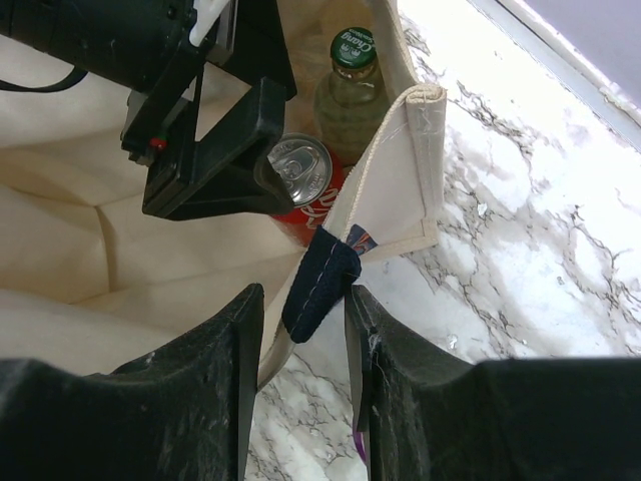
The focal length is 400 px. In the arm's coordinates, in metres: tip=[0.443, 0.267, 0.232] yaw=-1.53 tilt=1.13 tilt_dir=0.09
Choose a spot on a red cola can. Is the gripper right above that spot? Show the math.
Red cola can: pixel (310, 172)
Going straight down, the gripper lands at: (304, 290)
Offset right in the image ~ -0.009 m
Offset up in the image ~ 0.091 m
Image right, in the arm's axes = (cos(yaw), sin(yaw)) = (cos(-1.53), sin(-1.53)) = (0.041, -0.999)
Image up, in the arm's axes = (-sin(yaw), cos(yaw)) = (0.999, 0.041)
Move = offset right * image right + offset up * image up = -0.009 * (0.041, -0.999) + 0.091 * (0.999, 0.041) = (0.091, 0.013) m
New position = tip + move = (0.443, 0.267) + (0.091, 0.013) = (0.534, 0.280) m
Distance to move = sqrt(0.091**2 + 0.013**2) = 0.092 m
Lined up (within 0.02 m)? 0.092 >= 0.02, so no
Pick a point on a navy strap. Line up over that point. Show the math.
Navy strap: pixel (331, 266)
Going straight down, the gripper lands at: (304, 290)
Offset right in the image ~ 0.010 m
Offset up in the image ~ 0.008 m
Image right, in the arm's axes = (cos(yaw), sin(yaw)) = (cos(-1.53), sin(-1.53)) = (0.041, -0.999)
Image up, in the arm's axes = (-sin(yaw), cos(yaw)) = (0.999, 0.041)
Move = offset right * image right + offset up * image up = 0.010 * (0.041, -0.999) + 0.008 * (0.999, 0.041) = (0.008, -0.010) m
New position = tip + move = (0.443, 0.267) + (0.008, -0.010) = (0.451, 0.257) m
Distance to move = sqrt(0.008**2 + (-0.010)**2) = 0.013 m
Lined up already (within 0.02 m)? 0.013 < 0.02, so yes
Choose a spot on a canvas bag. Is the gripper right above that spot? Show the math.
Canvas bag: pixel (103, 281)
Going straight down, the gripper lands at: (304, 290)
Offset right in the image ~ -0.214 m
Offset up in the image ~ 0.038 m
Image right, in the arm's axes = (cos(yaw), sin(yaw)) = (cos(-1.53), sin(-1.53)) = (0.041, -0.999)
Image up, in the arm's axes = (-sin(yaw), cos(yaw)) = (0.999, 0.041)
Move = offset right * image right + offset up * image up = -0.214 * (0.041, -0.999) + 0.038 * (0.999, 0.041) = (0.029, 0.215) m
New position = tip + move = (0.443, 0.267) + (0.029, 0.215) = (0.472, 0.482) m
Distance to move = sqrt(0.029**2 + 0.215**2) = 0.217 m
Lined up (within 0.02 m)? 0.217 >= 0.02, so no
